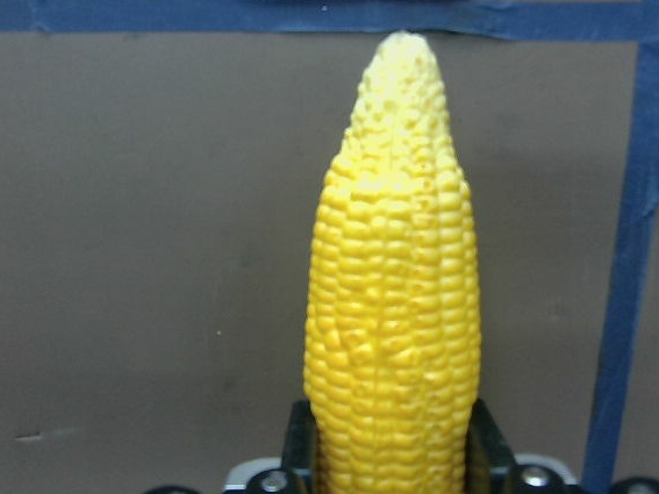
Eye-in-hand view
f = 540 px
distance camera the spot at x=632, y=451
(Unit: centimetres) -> 17.1
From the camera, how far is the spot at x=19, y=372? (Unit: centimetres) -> 18.5
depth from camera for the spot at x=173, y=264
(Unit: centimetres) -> 17.0
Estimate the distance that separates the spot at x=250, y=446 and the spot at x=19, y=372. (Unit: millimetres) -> 82
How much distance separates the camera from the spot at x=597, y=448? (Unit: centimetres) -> 17.2
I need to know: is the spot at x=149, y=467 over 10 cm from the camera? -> Yes.
